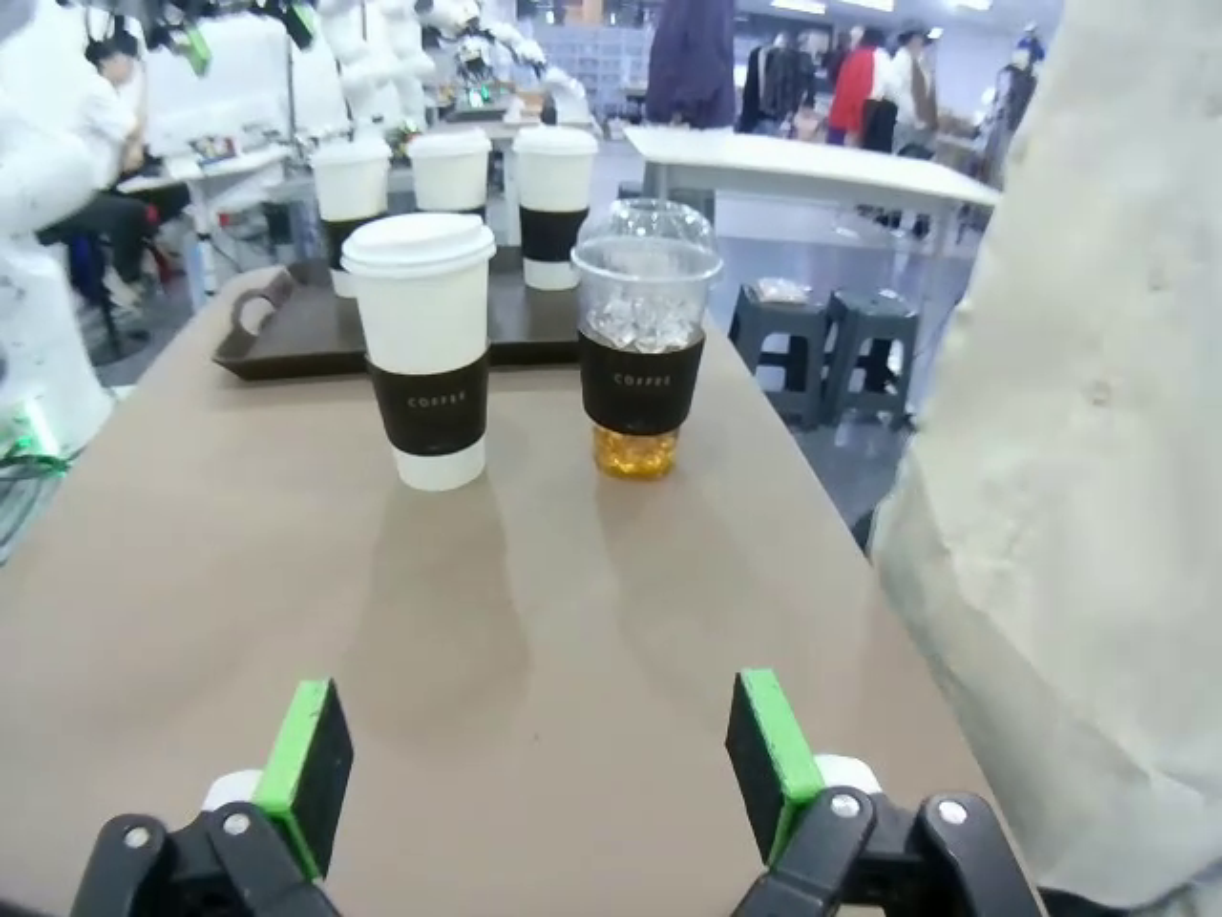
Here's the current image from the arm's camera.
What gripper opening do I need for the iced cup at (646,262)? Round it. 8cm
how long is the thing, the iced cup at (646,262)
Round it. 18cm
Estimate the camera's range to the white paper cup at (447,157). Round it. 63cm
